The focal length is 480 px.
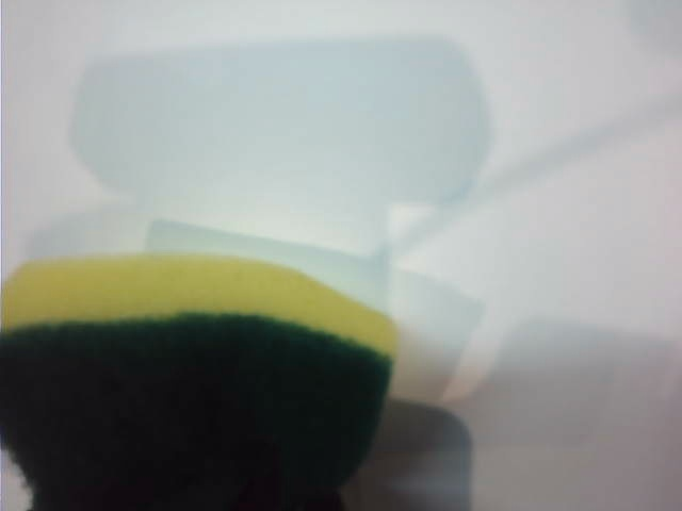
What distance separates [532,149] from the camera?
79 mm

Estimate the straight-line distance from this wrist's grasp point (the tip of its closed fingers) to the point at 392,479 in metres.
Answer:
0.021

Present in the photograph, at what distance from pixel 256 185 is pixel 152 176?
0.077 feet

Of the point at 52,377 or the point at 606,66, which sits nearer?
the point at 606,66

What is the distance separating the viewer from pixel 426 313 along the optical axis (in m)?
0.090

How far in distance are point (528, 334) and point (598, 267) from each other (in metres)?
0.016

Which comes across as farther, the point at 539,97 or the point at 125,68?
the point at 125,68

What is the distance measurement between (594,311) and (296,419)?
2.18 inches

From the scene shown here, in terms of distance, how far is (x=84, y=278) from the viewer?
0.320 ft

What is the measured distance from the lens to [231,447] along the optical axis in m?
0.092

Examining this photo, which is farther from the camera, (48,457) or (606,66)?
(48,457)

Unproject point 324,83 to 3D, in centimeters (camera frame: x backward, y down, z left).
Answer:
(-8.6, -3.0, 0.4)

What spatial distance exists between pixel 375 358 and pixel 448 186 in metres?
0.033

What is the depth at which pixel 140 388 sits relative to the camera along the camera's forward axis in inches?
3.67

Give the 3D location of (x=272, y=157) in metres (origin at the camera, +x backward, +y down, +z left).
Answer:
(-0.092, -0.018, 0.014)

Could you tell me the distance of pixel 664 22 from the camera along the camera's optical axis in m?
0.070

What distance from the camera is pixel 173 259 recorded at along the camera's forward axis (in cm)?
9.8

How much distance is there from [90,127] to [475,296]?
0.282 feet

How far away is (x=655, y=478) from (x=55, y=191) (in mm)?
132

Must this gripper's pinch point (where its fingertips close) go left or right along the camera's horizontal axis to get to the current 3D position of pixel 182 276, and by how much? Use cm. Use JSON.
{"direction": "left", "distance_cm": 2.3}

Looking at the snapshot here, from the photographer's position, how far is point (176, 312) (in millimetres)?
93

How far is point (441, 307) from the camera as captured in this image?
3.49 inches

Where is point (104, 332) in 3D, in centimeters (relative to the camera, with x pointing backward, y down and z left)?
(-9.3, 1.5, 4.6)

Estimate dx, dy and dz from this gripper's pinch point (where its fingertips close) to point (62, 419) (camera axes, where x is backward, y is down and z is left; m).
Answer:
(0.000, -0.004, 0.047)
